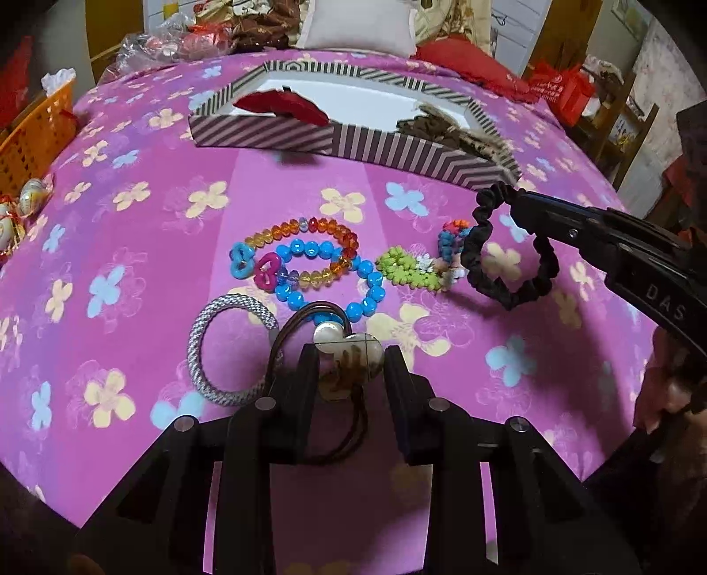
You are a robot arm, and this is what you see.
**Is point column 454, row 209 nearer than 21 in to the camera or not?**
yes

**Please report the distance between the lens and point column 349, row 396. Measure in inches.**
about 5 in

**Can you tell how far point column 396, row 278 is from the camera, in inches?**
about 7 in

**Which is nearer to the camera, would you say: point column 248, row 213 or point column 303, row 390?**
point column 303, row 390

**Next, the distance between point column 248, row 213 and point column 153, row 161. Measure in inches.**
about 6 in

